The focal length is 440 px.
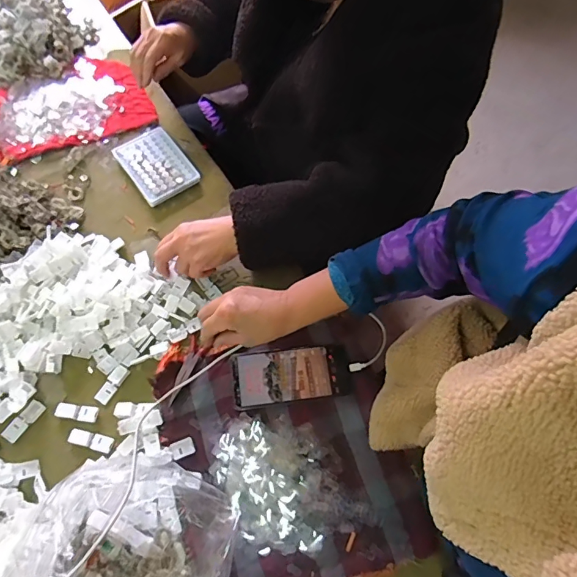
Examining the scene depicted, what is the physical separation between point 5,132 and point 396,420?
2.539 ft

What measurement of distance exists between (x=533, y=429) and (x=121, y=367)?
52.1 cm

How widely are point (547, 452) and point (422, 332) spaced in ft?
0.82

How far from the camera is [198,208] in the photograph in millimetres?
731

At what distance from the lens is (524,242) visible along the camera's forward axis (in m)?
0.30

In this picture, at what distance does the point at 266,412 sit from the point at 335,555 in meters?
0.18

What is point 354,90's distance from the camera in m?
0.64

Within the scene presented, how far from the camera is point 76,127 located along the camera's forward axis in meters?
0.76

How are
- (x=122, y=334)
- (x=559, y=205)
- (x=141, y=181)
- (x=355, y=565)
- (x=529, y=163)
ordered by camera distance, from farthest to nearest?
(x=529, y=163) > (x=141, y=181) > (x=122, y=334) > (x=355, y=565) > (x=559, y=205)

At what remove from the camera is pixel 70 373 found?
0.60m

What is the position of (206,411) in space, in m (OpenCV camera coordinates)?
(-0.108, 0.161, 0.575)

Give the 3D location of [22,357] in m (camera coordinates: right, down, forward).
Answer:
(-0.356, 0.093, 0.586)

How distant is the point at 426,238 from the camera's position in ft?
1.39

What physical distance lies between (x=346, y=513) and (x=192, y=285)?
37.5cm

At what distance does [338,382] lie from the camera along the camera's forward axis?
0.59m

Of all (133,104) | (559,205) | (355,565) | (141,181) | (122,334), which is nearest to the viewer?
(559,205)

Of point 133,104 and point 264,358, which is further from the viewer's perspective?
point 133,104

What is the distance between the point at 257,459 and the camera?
0.55 metres

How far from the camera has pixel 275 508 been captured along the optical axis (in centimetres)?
53.2

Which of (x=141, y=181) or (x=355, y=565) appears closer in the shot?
(x=355, y=565)

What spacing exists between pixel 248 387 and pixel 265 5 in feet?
1.80

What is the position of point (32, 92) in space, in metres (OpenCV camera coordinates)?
(-0.457, -0.349, 0.780)

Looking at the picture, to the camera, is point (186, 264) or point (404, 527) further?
point (186, 264)
